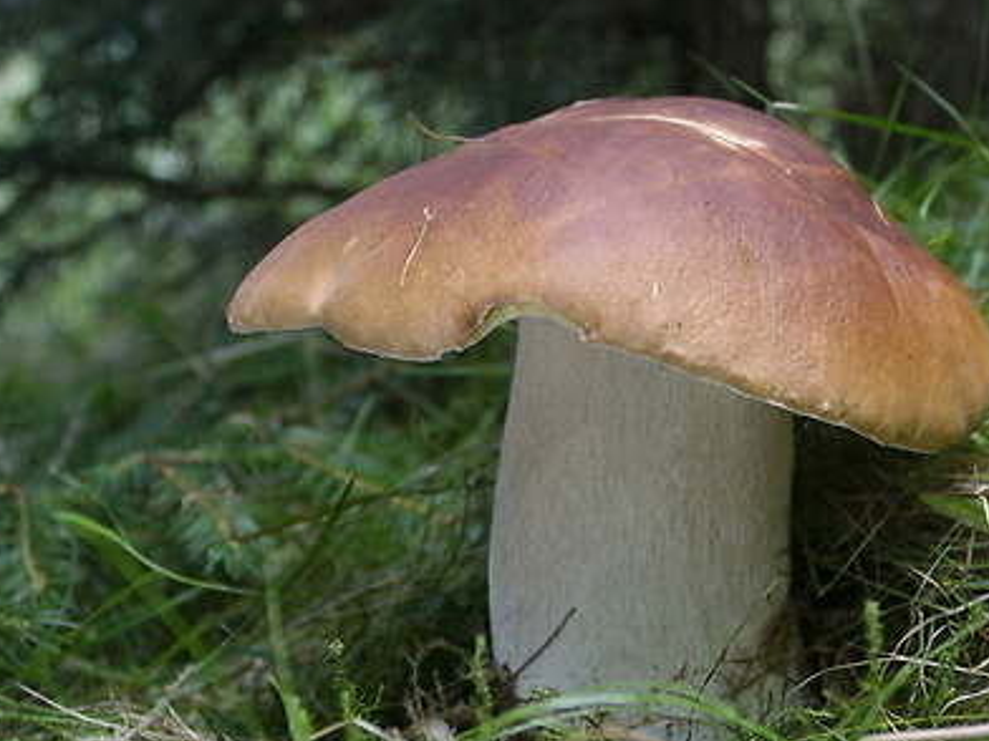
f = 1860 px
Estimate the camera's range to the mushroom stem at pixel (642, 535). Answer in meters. About 0.408 m.
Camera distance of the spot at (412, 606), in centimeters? Close to 46.5 cm.
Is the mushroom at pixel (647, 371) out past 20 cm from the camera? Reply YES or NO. YES.
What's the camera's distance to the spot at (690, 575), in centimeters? 41.0 cm, roughly.
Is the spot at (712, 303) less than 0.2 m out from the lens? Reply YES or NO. NO.
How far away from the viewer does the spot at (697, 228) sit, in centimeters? The camera is 35.3 cm from the spot at (697, 228).
